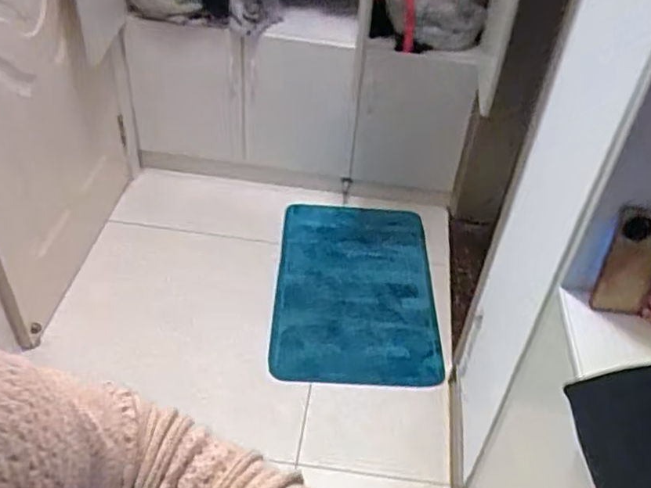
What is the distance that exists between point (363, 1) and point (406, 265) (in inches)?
32.91

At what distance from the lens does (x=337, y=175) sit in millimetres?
2306

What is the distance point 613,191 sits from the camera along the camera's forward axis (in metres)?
0.828

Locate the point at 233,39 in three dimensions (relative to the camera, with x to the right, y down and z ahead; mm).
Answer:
(-295, -660, 2051)

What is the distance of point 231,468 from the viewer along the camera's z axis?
12.97 inches

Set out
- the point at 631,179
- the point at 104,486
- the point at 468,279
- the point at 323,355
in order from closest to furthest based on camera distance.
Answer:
1. the point at 104,486
2. the point at 631,179
3. the point at 323,355
4. the point at 468,279

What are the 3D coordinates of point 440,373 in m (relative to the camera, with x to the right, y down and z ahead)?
(0.319, 0.359, 1.708)

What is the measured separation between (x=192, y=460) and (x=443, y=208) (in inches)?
82.48

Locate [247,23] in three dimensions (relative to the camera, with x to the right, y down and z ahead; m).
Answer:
(-0.250, -0.716, 2.057)

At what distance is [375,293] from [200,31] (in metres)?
1.020

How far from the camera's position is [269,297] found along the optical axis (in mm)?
2138

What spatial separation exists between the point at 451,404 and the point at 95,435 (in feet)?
4.687

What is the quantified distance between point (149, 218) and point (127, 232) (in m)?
0.089

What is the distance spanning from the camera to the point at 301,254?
207.7 cm

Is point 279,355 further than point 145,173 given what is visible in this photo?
No

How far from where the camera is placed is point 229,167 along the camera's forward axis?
236.3cm

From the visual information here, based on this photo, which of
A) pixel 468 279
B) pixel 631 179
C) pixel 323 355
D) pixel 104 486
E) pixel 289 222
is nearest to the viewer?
pixel 104 486

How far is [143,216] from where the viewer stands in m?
2.184

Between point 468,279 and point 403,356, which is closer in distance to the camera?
point 403,356

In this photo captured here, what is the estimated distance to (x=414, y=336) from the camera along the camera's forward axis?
184.0cm

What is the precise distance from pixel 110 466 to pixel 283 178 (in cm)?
208.4

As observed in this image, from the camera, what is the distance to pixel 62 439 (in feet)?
0.889

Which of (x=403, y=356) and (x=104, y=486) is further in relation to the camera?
(x=403, y=356)
